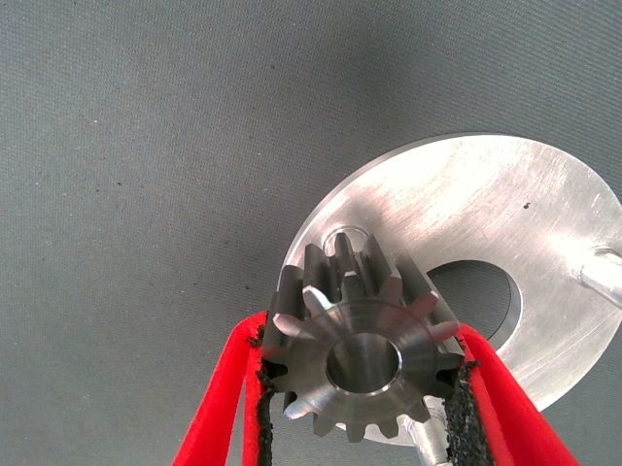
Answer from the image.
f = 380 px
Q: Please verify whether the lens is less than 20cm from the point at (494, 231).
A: yes
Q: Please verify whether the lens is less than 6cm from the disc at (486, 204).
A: no
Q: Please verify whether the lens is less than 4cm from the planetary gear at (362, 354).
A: no
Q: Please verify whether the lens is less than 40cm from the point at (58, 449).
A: yes
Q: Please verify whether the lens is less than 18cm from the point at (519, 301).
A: yes
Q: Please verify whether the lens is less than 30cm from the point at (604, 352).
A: yes
